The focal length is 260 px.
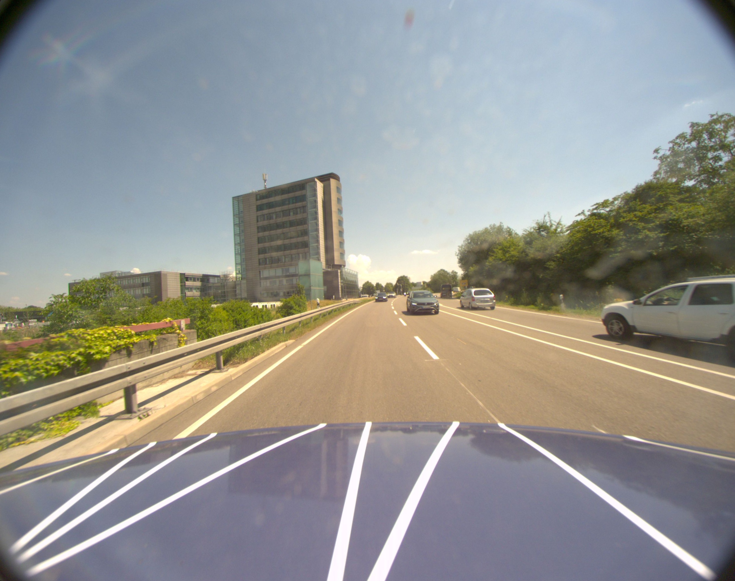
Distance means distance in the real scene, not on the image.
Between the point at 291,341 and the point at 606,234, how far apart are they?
18722mm

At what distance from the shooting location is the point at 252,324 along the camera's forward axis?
90.8 feet

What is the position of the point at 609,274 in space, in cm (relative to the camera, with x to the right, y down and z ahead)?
(1466, -117, 1575)

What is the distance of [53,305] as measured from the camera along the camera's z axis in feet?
41.9

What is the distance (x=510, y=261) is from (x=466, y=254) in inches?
600

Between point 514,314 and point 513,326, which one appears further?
point 514,314

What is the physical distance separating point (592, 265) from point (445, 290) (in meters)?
28.7

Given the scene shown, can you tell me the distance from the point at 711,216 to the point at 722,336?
1174 cm

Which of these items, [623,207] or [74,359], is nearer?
[74,359]

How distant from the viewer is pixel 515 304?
2310 cm

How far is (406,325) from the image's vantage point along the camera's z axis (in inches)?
479

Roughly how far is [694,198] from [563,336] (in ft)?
51.5

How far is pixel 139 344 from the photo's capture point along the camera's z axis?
4812 mm

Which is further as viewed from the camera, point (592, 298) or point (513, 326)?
point (592, 298)

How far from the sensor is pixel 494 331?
9.85 metres

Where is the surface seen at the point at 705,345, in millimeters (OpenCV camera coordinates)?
(6919, 1080, 5306)

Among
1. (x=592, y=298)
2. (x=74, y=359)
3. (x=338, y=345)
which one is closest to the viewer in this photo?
(x=74, y=359)

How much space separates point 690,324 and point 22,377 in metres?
11.1

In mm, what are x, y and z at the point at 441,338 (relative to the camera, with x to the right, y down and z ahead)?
(2470, 1537, 8744)

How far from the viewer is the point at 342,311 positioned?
22.3m

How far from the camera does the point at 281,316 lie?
37417 millimetres

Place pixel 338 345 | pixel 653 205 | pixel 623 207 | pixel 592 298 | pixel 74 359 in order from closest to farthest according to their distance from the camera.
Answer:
pixel 74 359, pixel 338 345, pixel 653 205, pixel 623 207, pixel 592 298

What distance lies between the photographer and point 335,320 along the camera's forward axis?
51.9 ft
